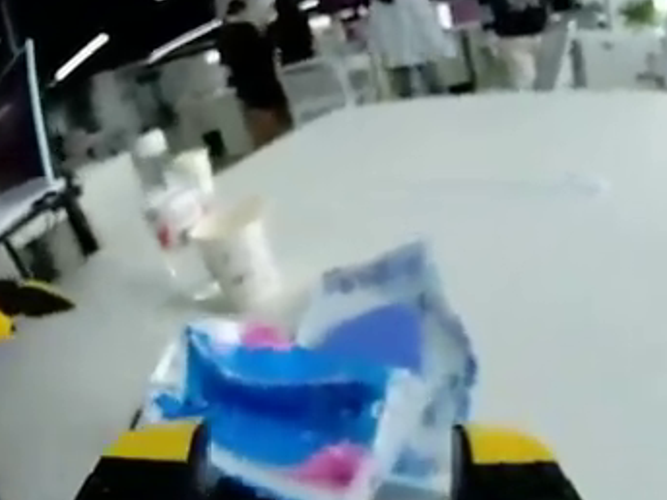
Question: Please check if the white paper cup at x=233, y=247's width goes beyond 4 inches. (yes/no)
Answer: no

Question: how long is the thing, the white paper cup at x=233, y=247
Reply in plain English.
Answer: It measures roughly 3.9 inches.

